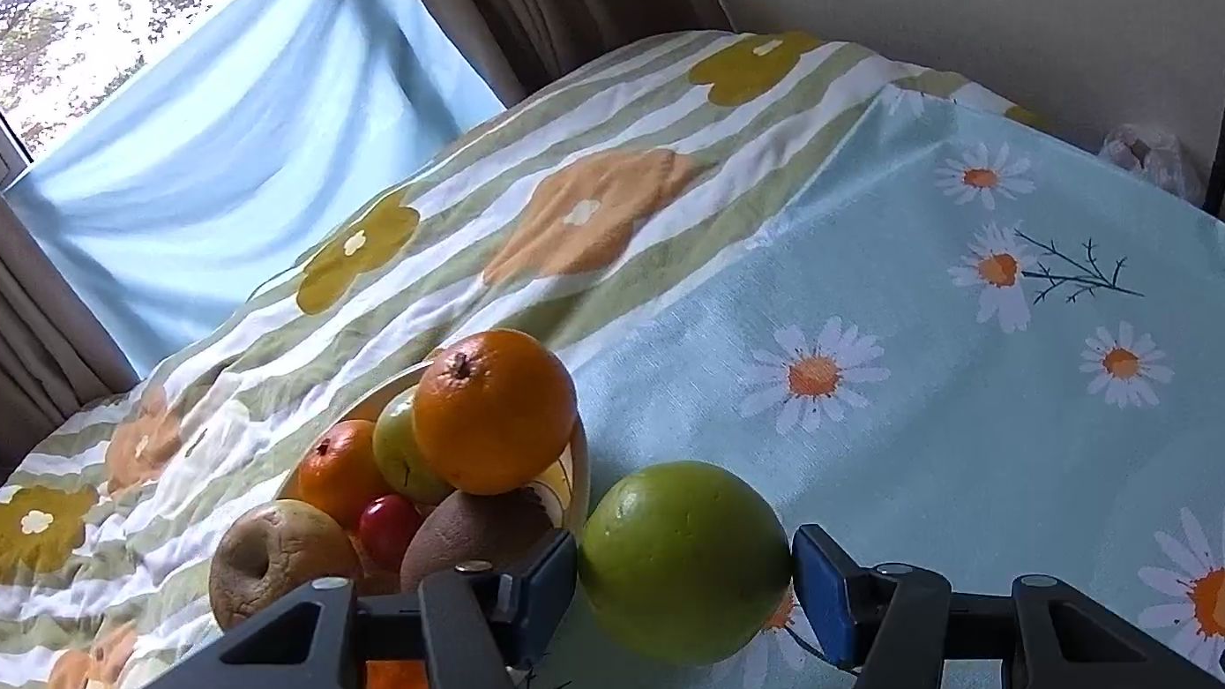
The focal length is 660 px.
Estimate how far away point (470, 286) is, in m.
0.792
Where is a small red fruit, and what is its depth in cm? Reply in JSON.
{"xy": [389, 523], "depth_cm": 25.4}
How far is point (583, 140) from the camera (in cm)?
94.9
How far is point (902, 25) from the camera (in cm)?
89.5
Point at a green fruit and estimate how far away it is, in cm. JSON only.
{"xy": [683, 555], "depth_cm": 14.3}
